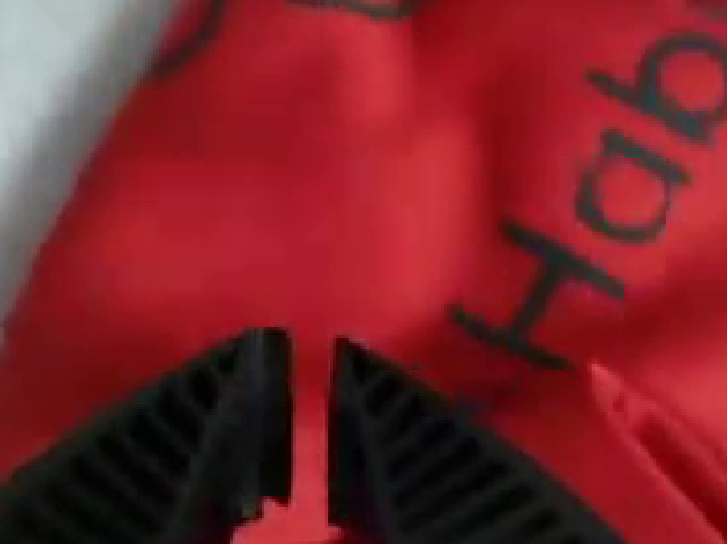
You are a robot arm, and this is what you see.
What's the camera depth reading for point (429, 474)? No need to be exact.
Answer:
About 109 millimetres.
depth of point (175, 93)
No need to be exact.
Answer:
About 166 millimetres.
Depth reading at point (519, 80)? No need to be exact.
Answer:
About 162 millimetres.
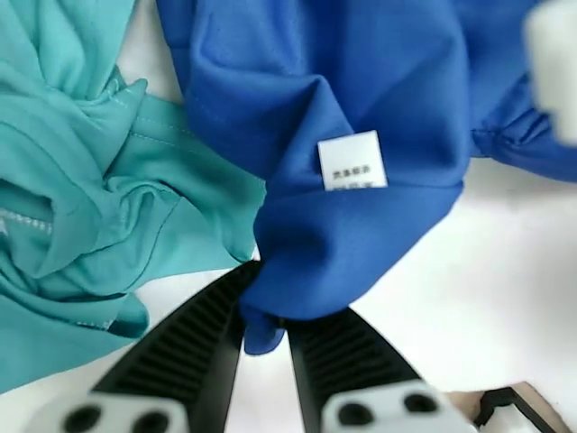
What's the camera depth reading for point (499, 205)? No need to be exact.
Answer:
About 174 millimetres.
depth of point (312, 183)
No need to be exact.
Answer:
About 106 millimetres.
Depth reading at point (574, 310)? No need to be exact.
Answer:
About 192 millimetres.
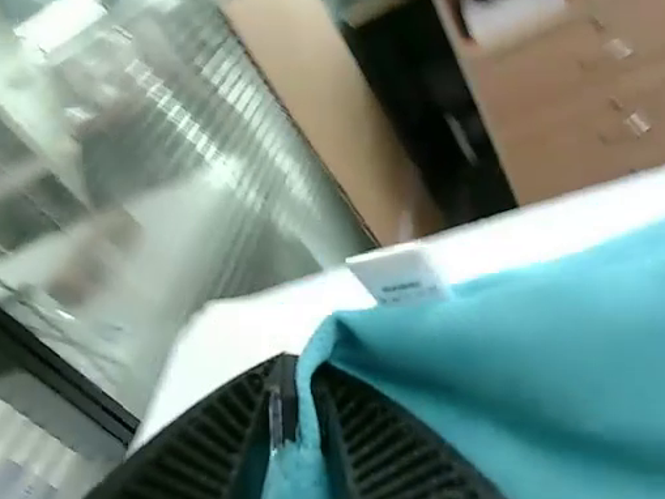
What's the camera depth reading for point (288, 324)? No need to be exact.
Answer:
About 688 millimetres.
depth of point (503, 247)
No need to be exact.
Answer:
About 595 millimetres.
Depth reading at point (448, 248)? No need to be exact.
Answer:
About 638 millimetres.
